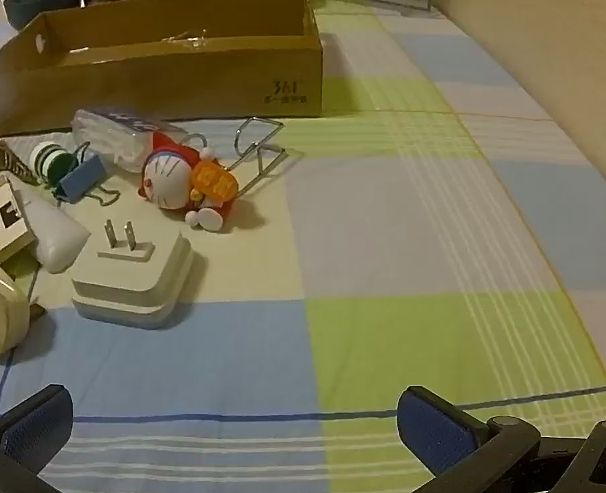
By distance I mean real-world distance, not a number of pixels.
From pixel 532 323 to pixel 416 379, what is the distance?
0.290 ft

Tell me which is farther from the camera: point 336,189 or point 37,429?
point 336,189

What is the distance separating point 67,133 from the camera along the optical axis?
0.429 metres

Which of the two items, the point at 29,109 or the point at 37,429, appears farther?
the point at 29,109

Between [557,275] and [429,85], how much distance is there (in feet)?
0.900

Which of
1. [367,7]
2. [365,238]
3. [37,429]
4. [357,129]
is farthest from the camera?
[367,7]

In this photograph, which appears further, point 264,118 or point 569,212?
point 264,118

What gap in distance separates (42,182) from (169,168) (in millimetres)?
139

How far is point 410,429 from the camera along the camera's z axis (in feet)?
0.415

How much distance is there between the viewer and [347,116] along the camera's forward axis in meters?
0.445

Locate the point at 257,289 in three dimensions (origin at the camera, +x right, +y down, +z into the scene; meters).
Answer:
(-0.027, 0.026, 0.293)

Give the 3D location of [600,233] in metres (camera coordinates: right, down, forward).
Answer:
(0.236, -0.013, 0.344)

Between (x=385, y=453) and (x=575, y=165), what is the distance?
33.2cm

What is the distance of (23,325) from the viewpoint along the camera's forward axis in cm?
24.4

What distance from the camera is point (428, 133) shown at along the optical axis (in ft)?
1.414

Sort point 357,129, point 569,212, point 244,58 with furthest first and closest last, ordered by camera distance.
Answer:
point 357,129, point 244,58, point 569,212

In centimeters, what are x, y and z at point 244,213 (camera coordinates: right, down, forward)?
(-4.0, -2.3, 34.3)

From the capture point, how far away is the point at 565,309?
28.8 cm

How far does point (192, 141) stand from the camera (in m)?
0.409

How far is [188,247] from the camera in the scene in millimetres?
295

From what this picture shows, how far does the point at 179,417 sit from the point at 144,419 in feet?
0.059

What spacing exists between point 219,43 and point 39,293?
40.3 centimetres

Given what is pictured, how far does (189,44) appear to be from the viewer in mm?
567
